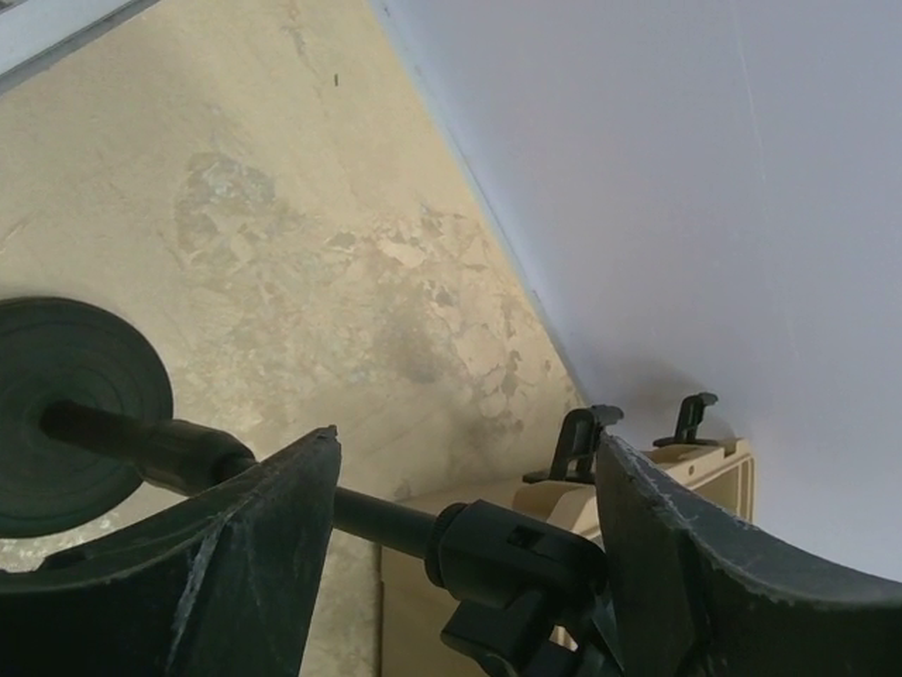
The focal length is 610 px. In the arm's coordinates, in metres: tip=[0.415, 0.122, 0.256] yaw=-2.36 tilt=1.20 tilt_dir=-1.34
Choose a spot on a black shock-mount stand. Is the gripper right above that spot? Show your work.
Black shock-mount stand: pixel (35, 429)
Spot straight below the gripper: (204, 422)
Offset right in the picture ≈ -0.019 m
Offset up in the picture ≈ -0.006 m
Picture right, in the arm's axes = (cos(yaw), sin(yaw)) = (cos(-2.36), sin(-2.36)) = (-0.710, -0.704)
Picture up, in the arm's axes = (-sin(yaw), cos(yaw)) = (0.704, -0.710)
Move = offset right * picture right + offset up * picture up = -0.019 * (-0.710, -0.704) + (-0.006) * (0.704, -0.710) = (0.009, 0.018) m
Goal = tip + move = (0.415, 0.122) + (0.009, 0.018) = (0.424, 0.140) m
Length of the move = sqrt(0.009^2 + 0.018^2) = 0.02012 m
Lined up (within 0.02 m)? 0.02012 >= 0.02, so no
